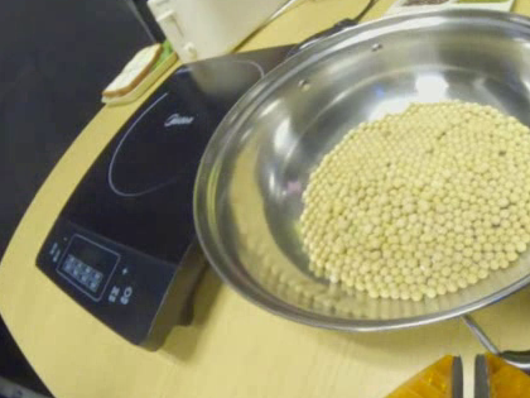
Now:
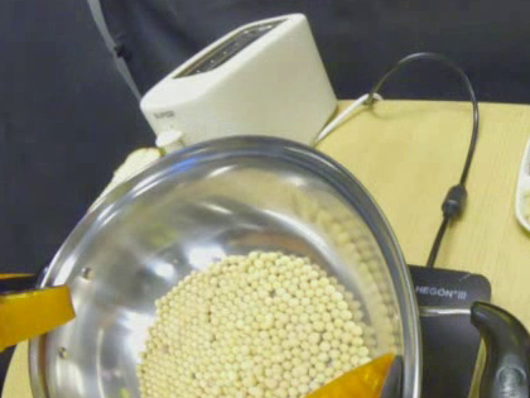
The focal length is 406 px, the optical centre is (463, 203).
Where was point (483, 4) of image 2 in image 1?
out of view
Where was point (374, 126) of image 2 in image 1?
[310, 8]
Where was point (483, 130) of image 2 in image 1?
out of view
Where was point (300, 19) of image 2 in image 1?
out of view
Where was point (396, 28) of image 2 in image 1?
out of view
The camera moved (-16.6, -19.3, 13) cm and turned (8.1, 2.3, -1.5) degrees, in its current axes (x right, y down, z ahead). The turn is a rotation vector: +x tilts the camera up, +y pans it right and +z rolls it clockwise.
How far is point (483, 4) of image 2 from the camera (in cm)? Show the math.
Same point in image 1: out of view, so can't triangulate
Depth by eye ≈ 52.4 cm
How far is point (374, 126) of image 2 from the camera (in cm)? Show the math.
Same point in image 1: (310, 8)
Lens distortion: too large to triangulate
Depth by eye ≈ 50.5 cm
